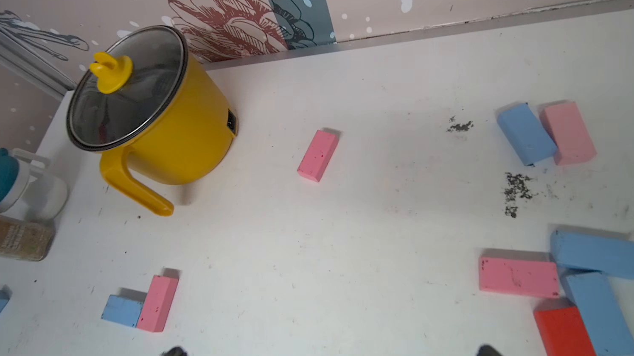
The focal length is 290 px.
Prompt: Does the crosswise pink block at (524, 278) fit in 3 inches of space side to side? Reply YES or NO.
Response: YES.

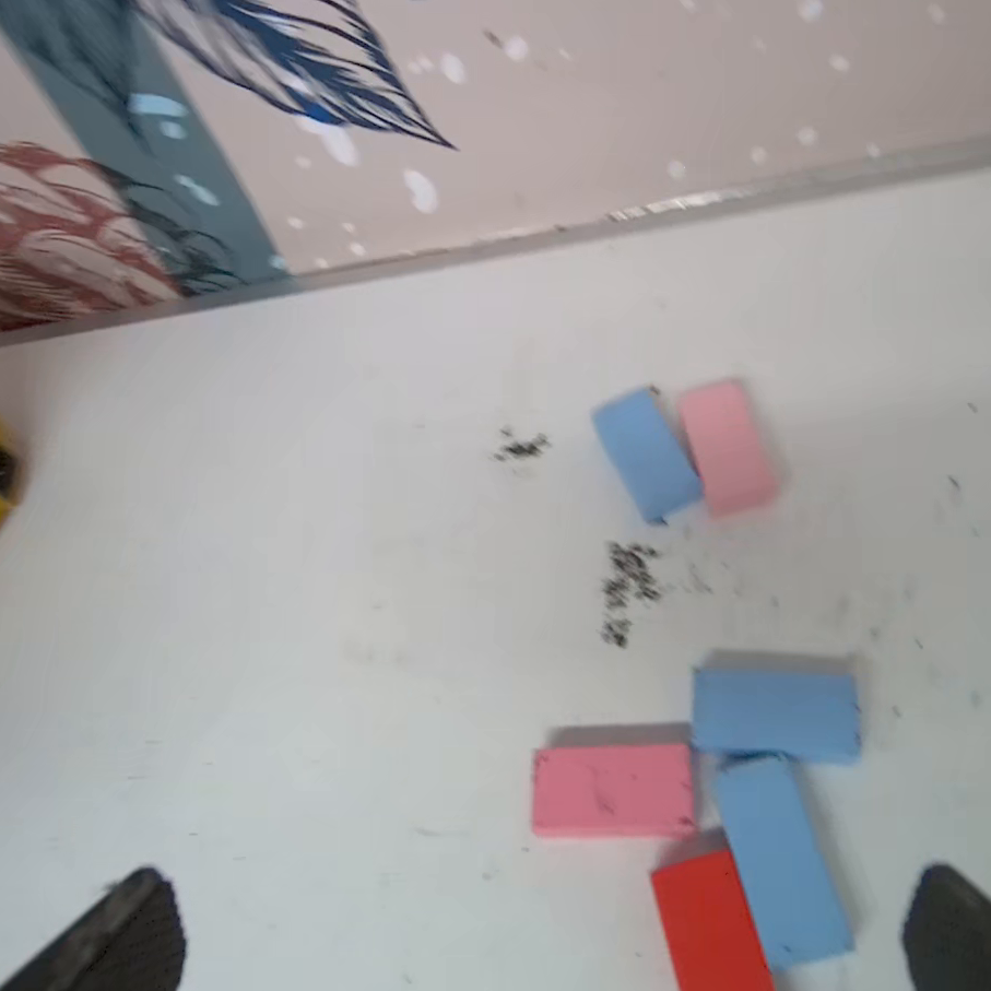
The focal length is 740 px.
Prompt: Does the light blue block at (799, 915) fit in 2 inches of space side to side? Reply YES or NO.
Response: YES.

